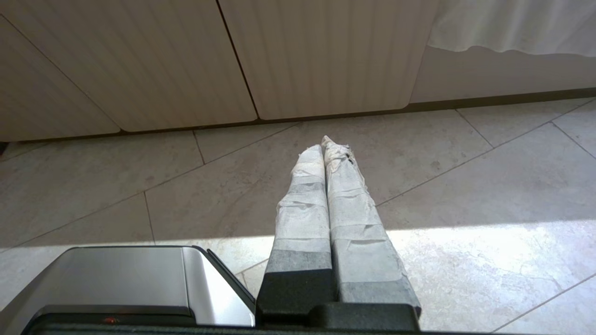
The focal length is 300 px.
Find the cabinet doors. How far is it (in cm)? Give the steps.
Location: (326, 56)
Edge pixels: (240, 60), (421, 60)
Size in the image = 421 - 240 = 181 px
True size ~ 41.5 cm
Depth = focal length * true size / size in the image = 300 * 41.5 / 181 = 68.8 cm
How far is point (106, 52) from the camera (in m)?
0.657
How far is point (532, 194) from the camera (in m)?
0.728
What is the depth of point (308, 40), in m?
0.638
